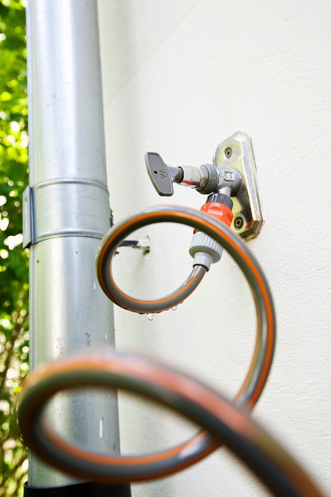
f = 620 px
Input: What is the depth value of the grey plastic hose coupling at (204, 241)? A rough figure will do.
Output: 698 mm
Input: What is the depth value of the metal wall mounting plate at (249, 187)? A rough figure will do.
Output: 815 mm
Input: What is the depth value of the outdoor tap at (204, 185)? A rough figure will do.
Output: 775 mm
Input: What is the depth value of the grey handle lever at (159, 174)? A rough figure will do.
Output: 718 mm
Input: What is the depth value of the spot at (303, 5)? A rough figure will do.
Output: 771 mm
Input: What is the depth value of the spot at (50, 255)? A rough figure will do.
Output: 932 mm
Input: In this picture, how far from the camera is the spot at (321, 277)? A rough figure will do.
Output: 723 mm
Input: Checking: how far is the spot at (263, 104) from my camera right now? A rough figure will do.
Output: 822 mm
